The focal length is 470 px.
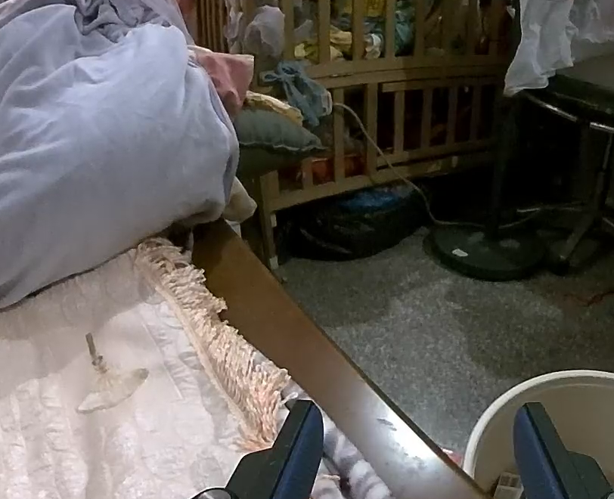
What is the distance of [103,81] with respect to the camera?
441mm

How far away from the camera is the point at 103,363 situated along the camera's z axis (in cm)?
36.7

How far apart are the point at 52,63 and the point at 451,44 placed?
3.301 ft

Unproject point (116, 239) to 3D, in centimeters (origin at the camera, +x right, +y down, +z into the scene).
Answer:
(-19.1, -1.4, 43.8)

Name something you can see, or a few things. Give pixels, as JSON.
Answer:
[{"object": "pale bedspread", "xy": [7, 452]}, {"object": "small clear wrapper-like scrap", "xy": [110, 387]}]

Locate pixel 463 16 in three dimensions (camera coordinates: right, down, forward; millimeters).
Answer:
(382, -645, 1102)

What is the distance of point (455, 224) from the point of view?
4.358 ft

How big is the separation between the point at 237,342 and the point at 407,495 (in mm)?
169

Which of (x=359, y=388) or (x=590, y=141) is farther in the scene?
(x=590, y=141)

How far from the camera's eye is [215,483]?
0.251m

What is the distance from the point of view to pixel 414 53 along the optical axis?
1.098m

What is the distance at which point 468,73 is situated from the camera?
3.896 feet

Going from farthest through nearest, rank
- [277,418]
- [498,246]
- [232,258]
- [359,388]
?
1. [498,246]
2. [232,258]
3. [359,388]
4. [277,418]

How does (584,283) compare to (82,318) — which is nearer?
(82,318)

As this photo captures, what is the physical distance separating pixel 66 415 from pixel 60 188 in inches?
7.61

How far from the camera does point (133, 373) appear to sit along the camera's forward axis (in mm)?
350

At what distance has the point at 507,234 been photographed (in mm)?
1257

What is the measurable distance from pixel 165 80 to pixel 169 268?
18.8cm
